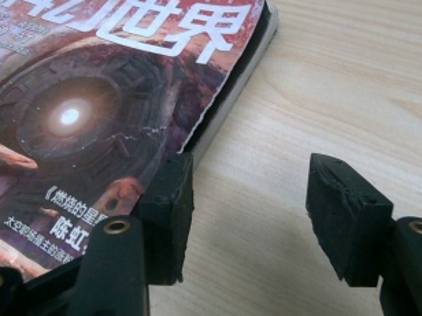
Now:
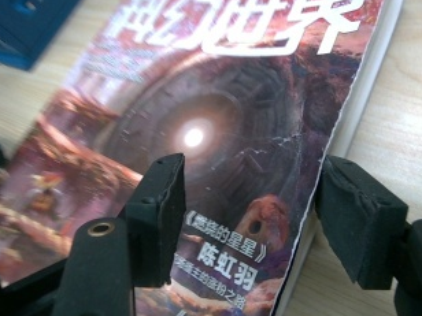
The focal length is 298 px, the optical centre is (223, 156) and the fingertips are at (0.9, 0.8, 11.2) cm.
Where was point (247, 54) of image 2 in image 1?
[137, 47]
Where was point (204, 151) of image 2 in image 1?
[77, 130]
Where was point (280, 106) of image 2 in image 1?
[155, 100]
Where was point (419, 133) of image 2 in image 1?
[270, 133]
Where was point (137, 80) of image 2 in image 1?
[22, 52]
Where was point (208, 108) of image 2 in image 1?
[90, 91]
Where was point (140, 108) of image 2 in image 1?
[19, 81]
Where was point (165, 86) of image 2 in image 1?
[50, 63]
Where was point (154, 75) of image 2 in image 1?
[41, 50]
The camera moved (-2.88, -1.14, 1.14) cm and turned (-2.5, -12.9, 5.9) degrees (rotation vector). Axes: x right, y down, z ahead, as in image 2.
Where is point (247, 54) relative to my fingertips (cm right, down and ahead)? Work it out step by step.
Match in image 1: (137, 47)
Lens distortion: small
Corrected for the turn = (137, 47) rotated by (2.5, 12.9, -5.9) degrees = (194, 43)
Disparity in x = 194 - 247 = -53 px
Pixels from centre = 194 - 223 = -29 px
Depth = (focal length * move right - pixels from centre * move ahead) / disparity = (298 * (-2.88) - (-29) * 1.14) / (-53) = (-858.24 - (-33.06)) / (-53) = -825.18 / (-53) = 15.6 cm
Right of the camera = (x - centre x) * depth / focal length = (247 - 223) * 15.6 / 298 = 1.3 cm
Down from the camera = (y - centre y) * depth / focal length = (54 - 156) * 15.6 / 298 = -5.3 cm
From the fingertips = (right, down, depth) - fingertips = (1.3, -5.3, 15.6) - (0.9, 0.8, 11.2) = (0.4, -6.1, 4.4) cm
Between the fingers? no
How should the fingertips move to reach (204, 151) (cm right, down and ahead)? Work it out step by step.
Match in image 1: (77, 130)
Lens distortion: small
Corrected for the turn = (77, 130) rotated by (2.5, 12.9, -5.9) degrees = (150, 130)
Disparity in x = 150 - 204 = -54 px
Pixels from centre = 150 - 223 = -73 px
Depth = (focal length * move right - pixels from centre * move ahead) / disparity = (298 * (-2.88) - (-73) * 1.14) / (-54) = (-858.24 - (-83.22)) / (-54) = -775.02 / (-54) = 14.4 cm
Right of the camera = (x - centre x) * depth / focal length = (204 - 223) * 14.4 / 298 = -0.9 cm
Down from the camera = (y - centre y) * depth / focal length = (151 - 156) * 14.4 / 298 = -0.2 cm
From the fingertips = (right, down, depth) - fingertips = (-0.9, -0.2, 14.4) - (0.9, 0.8, 11.2) = (-1.8, -1.0, 3.2) cm
Between the fingers? no
